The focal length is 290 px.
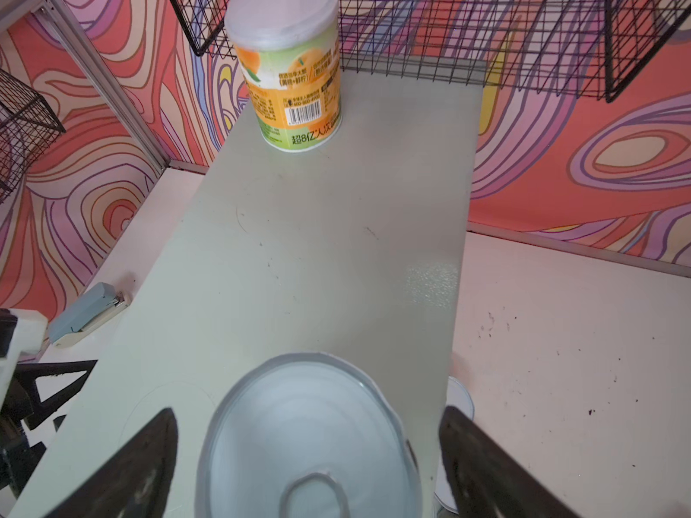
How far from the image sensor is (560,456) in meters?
0.457

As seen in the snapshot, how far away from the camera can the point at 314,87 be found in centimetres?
20.4

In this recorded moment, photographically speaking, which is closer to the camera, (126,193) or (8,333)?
(8,333)

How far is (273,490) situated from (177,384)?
4.12 inches

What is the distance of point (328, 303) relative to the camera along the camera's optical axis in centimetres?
18.7

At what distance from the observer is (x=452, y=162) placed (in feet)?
0.764

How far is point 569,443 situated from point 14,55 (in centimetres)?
105.6

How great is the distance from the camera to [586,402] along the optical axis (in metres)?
0.488

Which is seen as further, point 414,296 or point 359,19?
point 359,19

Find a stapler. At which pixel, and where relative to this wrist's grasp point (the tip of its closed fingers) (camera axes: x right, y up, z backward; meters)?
(87, 309), offset (-0.488, -0.042, -0.405)

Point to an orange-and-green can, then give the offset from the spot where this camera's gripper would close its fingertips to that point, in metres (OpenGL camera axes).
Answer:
[292, 80], offset (-0.022, 0.164, -0.101)

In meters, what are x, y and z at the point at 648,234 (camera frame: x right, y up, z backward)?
(0.499, 0.039, -0.569)

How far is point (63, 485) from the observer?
5.56 inches

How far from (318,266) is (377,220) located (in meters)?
0.053

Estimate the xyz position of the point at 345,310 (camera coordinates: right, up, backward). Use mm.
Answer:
(-2, -31, -184)

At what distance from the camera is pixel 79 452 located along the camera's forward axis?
0.148 metres

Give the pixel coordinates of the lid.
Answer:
[309, 448]

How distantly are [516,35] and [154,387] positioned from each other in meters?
0.507

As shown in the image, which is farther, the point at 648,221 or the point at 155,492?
the point at 648,221

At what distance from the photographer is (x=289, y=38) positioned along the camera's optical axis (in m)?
0.174
